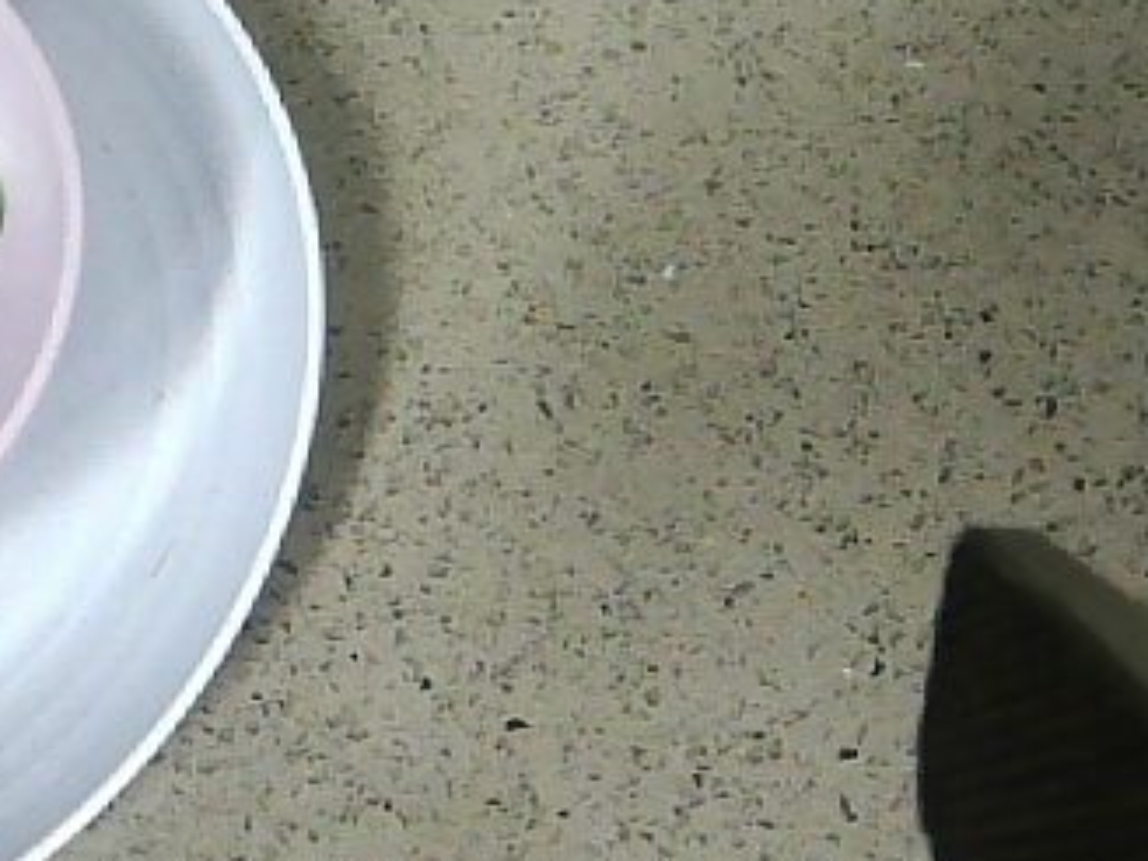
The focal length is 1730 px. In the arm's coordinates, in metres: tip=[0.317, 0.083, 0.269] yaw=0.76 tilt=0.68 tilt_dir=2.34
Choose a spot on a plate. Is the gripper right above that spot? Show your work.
Plate: at (78, 603)
Going straight down, the gripper lands at: (408, 719)
Error right in the picture: about -0.059 m
Error up in the picture: about 0.019 m
Picture right, in the arm's axes = (cos(yaw), sin(yaw)) = (cos(0.76), sin(0.76)) = (0.725, 0.689)
Picture up, in the arm's axes = (-sin(yaw), cos(yaw)) = (-0.689, 0.725)
Move = error right * picture right + error up * picture up = -0.059 * (0.725, 0.689) + 0.019 * (-0.689, 0.725) = (-0.056, -0.027) m
Goal = tip + move = (0.317, 0.083) + (-0.056, -0.027) = (0.261, 0.056) m
Length of the move = sqrt((-0.056)^2 + (-0.027)^2) = 0.062 m
Lined up (within 0.02 m)? 0.062 >= 0.02, so no
